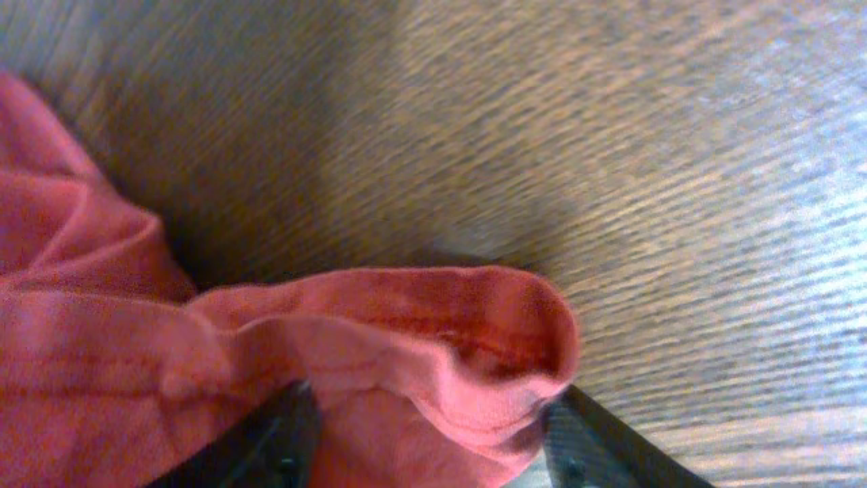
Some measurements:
### Would the jaws have to travel up or down in the wrist-cam image to be aimed directly at the orange-red cloth seen at x=431, y=350? Answer in JSON.
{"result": "up"}

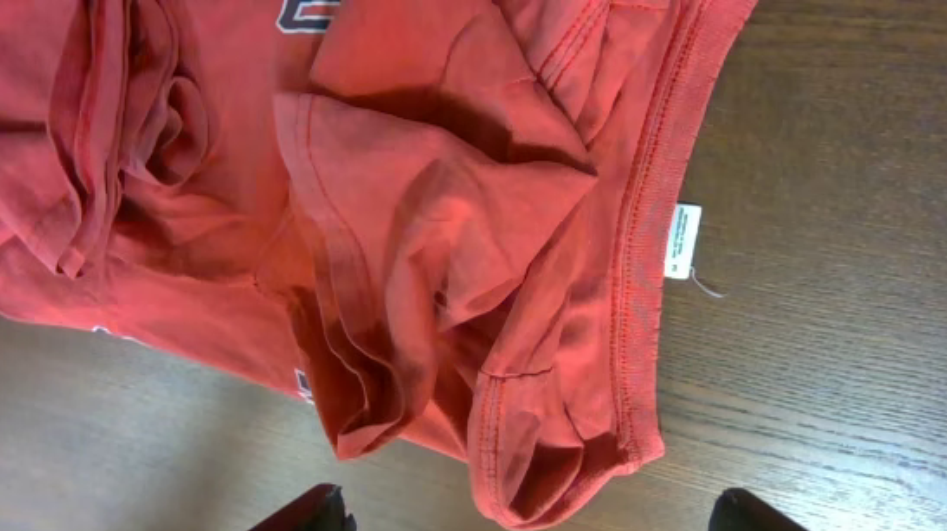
### Would the jaws have to travel up or down in the wrist-cam image to be aimed directly at the orange-red garment seen at x=338, y=196? Answer in JSON.
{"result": "up"}

